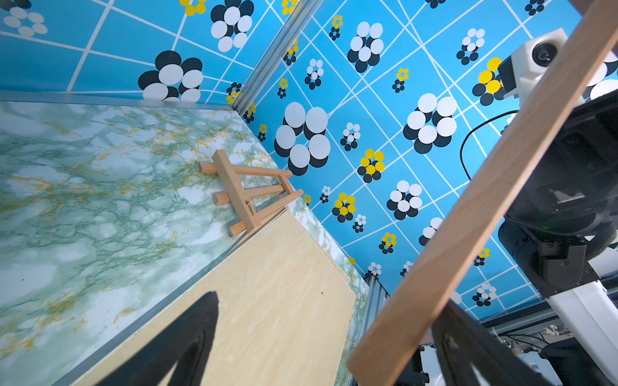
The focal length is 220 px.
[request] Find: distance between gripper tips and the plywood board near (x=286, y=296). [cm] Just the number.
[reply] 41.2
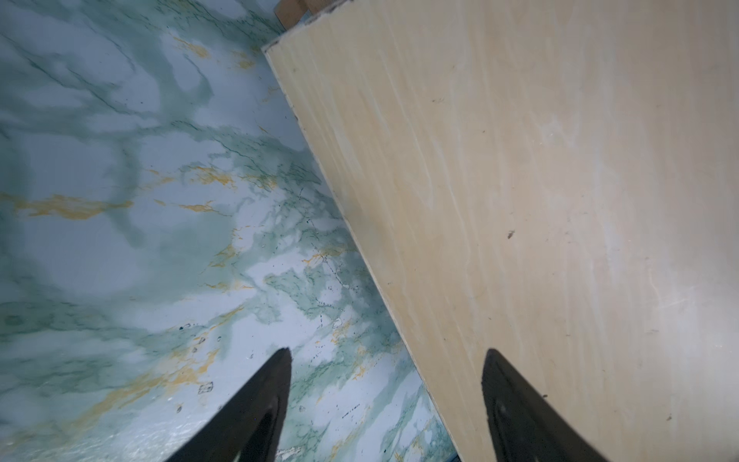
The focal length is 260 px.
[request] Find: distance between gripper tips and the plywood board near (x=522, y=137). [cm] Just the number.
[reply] 11.7
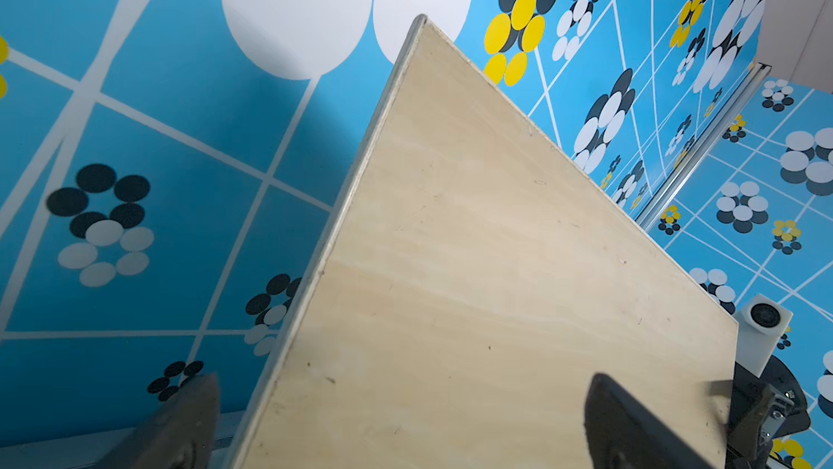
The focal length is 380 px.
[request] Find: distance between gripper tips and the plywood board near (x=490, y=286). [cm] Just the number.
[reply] 9.9
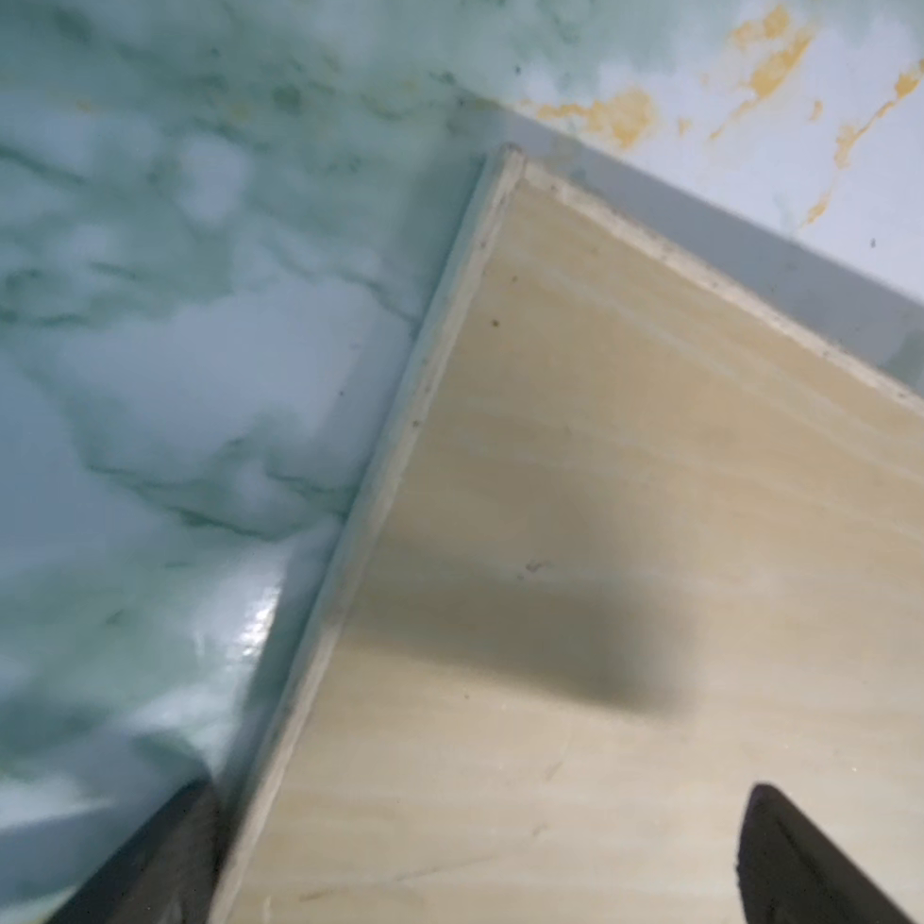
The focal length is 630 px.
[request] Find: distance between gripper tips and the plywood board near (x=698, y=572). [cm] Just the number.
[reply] 6.0
